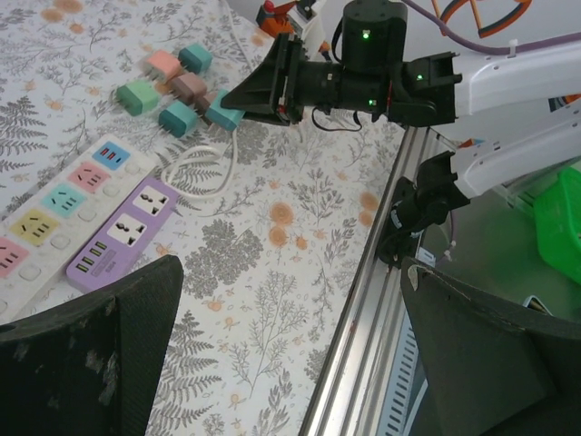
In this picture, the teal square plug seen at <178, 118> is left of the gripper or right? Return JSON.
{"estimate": "left"}
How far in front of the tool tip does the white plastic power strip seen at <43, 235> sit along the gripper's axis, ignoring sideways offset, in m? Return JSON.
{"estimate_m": 0.147}
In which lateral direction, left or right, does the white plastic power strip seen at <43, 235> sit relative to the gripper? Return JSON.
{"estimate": "left"}
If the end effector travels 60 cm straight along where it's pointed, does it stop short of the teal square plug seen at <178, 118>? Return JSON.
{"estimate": false}
